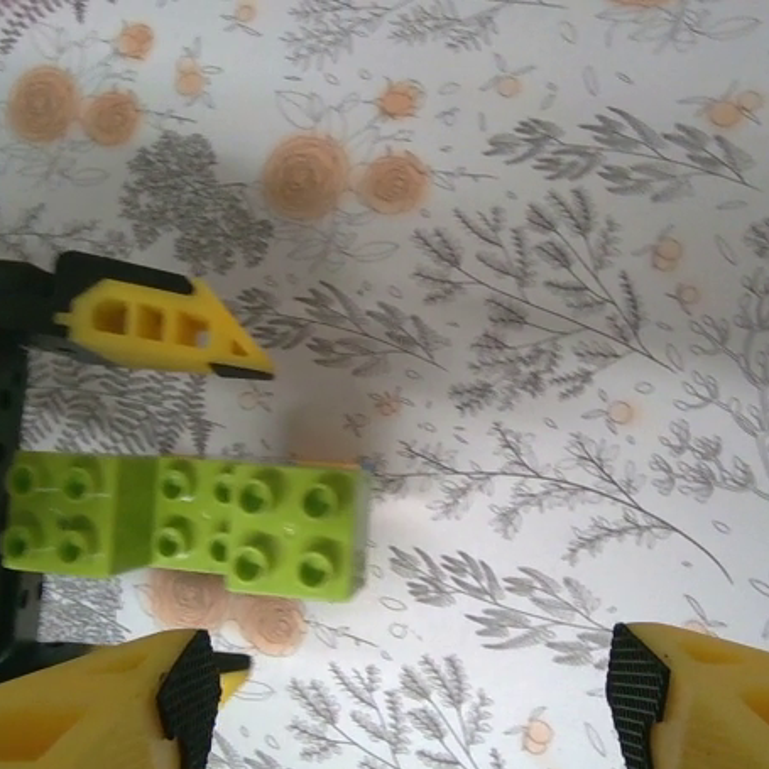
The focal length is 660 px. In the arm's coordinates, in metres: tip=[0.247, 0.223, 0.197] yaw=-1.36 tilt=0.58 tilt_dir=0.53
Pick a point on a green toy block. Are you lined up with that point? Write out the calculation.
Green toy block: at (80, 506)
Where the gripper would land: (496, 537)
Gap right in the image ~ -0.100 m
Gap up in the image ~ 0.019 m
Image right, in the arm's axes = (cos(yaw), sin(yaw)) = (cos(-1.36), sin(-1.36)) = (0.209, -0.978)
Image up, in the arm's axes = (-sin(yaw), cos(yaw)) = (0.978, 0.209)
Move = gap right * image right + gap up * image up = -0.100 * (0.209, -0.978) + 0.019 * (0.978, 0.209) = (-0.002, 0.102) m
Target = tip + move = (0.247, 0.223) + (-0.002, 0.102) = (0.245, 0.325) m
Length of the move = sqrt((-0.002)**2 + 0.102**2) = 0.102 m
Lined up (within 0.02 m)? 0.102 >= 0.02, so no
